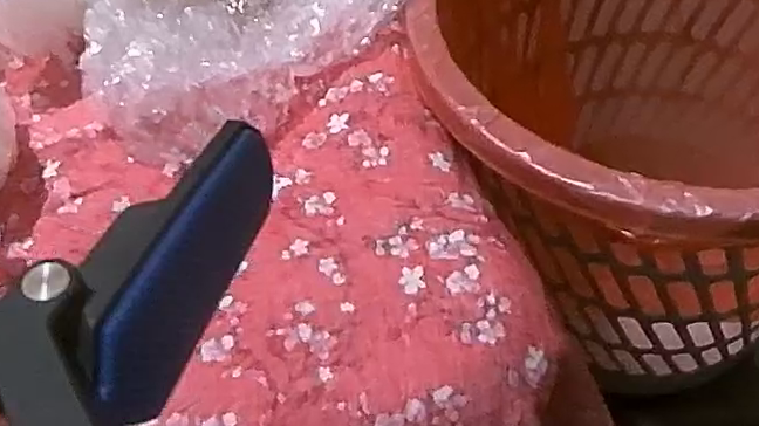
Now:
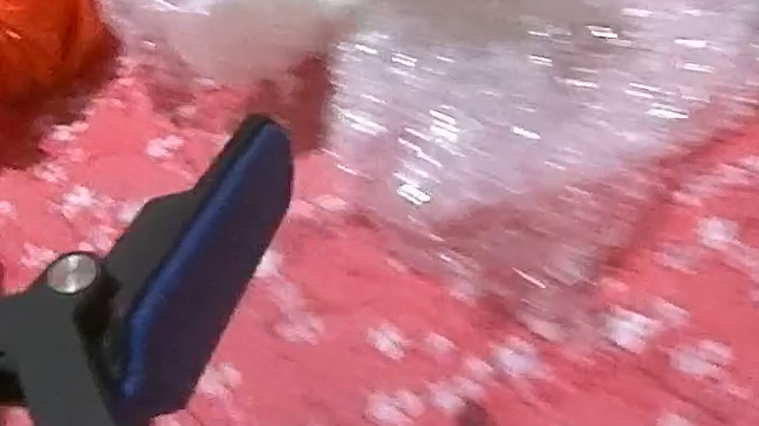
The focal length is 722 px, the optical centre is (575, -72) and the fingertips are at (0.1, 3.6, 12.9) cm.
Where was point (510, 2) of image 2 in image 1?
out of view
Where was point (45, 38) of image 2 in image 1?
out of view
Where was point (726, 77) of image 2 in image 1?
[356, 19]
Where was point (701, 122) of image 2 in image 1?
[333, 50]
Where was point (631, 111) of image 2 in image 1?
[283, 45]
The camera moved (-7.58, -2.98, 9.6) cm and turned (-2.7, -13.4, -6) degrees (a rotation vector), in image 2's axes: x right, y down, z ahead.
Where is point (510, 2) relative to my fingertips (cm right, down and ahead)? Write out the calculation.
Match in image 1: out of view, so can't triangulate
Depth by eye ≈ 23.6 cm
Right of the camera = (x − centre x) × depth / focal length = (510 − 575) × 23.6 / 722 = -2.1 cm
Down from the camera = (y − centre y) × depth / focal length = (2 − (-72)) × 23.6 / 722 = 2.4 cm
From the fingertips = (right, down, depth) − fingertips = (-2.1, 2.4, 23.6) − (0.1, 3.6, 12.9) = (-2.2, -1.2, 10.7) cm
Between the fingers? no
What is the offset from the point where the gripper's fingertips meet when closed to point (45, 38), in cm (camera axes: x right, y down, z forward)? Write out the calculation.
Match in image 1: out of view, so can't triangulate
Depth by eye ≈ 21.1 cm
Right of the camera ≈ -19.6 cm
Down from the camera ≈ 4.0 cm
From the fingertips = (right, down, depth) − fingertips = (-19.6, 4.0, 21.1) − (0.1, 3.6, 12.9) = (-19.7, 0.4, 8.2) cm
Between the fingers? no
